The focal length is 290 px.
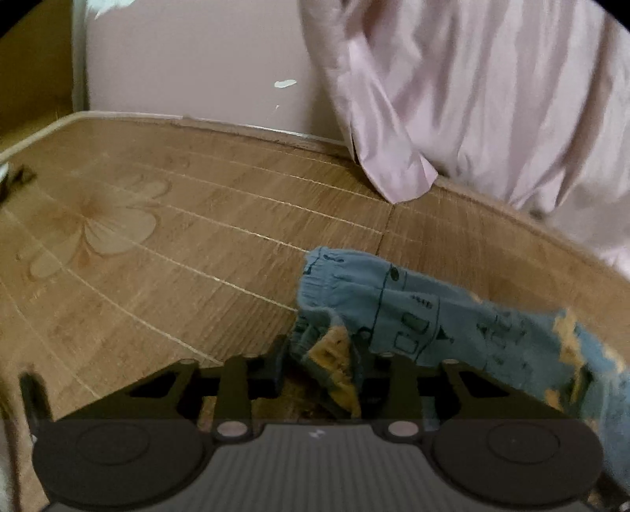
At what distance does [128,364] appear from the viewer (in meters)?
0.140

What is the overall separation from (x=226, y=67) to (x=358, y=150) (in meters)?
0.350

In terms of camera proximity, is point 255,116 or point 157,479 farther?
point 255,116

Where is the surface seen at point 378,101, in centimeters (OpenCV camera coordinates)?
(7.0, -18.7, 28.1)

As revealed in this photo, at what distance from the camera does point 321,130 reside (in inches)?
17.99

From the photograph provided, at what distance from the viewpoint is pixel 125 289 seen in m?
0.179

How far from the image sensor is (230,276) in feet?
0.676

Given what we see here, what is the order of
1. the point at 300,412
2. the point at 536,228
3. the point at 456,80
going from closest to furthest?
the point at 300,412 → the point at 456,80 → the point at 536,228

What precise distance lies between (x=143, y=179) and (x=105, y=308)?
0.197m

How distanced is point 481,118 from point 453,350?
14.41 inches

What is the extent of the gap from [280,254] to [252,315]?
0.065 m

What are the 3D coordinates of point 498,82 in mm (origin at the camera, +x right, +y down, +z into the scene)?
(265, -271, 294)

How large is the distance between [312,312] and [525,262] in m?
0.290

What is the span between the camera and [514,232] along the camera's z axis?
1.087 ft

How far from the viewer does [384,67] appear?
335mm

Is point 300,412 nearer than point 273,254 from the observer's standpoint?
Yes

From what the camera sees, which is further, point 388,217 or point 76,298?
point 388,217

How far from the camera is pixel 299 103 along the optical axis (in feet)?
1.451

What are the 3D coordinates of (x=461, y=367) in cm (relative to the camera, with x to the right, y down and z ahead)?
(4.8, 3.2, 8.3)

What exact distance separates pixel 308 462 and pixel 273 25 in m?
0.563

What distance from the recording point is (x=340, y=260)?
182mm

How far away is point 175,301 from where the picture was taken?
0.594 ft

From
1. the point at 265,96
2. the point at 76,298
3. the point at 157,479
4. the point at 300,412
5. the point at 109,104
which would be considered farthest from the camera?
the point at 109,104
